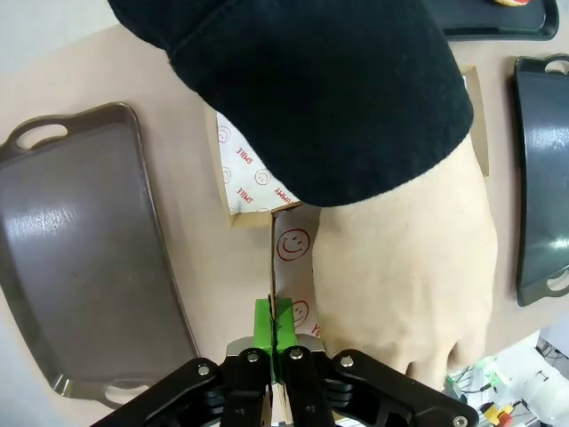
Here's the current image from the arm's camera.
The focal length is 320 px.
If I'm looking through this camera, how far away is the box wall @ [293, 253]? 0.151 m
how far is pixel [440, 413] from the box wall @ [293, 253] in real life 0.097 m
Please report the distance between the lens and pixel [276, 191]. 0.358 m
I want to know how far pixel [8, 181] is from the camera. 0.319 m
